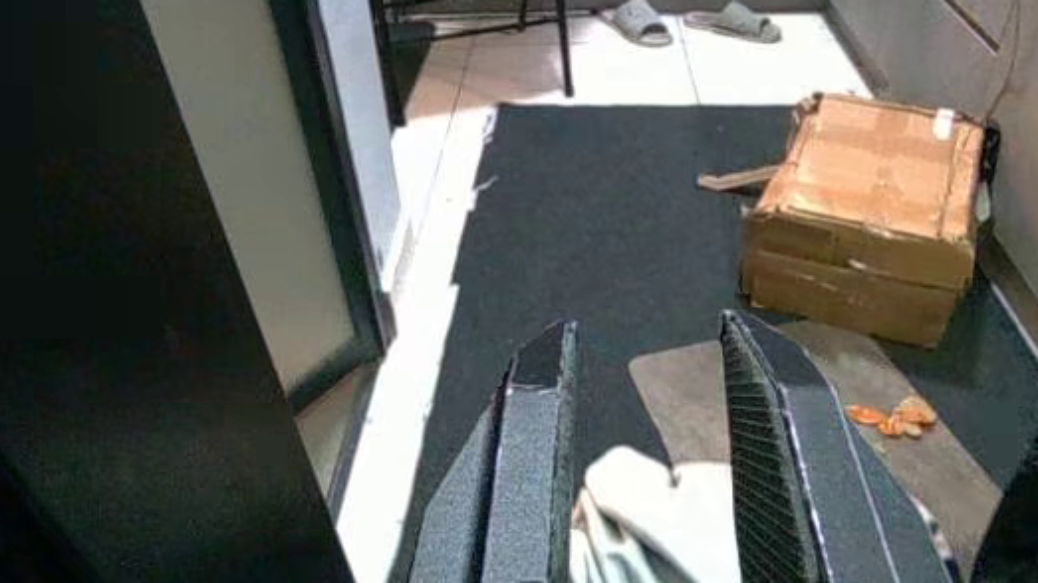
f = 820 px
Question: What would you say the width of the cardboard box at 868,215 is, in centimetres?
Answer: I'd put it at 27.7 centimetres.

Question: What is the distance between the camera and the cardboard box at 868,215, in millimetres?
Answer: It's roughly 1094 millimetres from the lens.

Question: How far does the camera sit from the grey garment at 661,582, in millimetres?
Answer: The camera is 361 millimetres from the grey garment at 661,582.

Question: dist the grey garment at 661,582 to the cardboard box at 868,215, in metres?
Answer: approx 0.846 metres

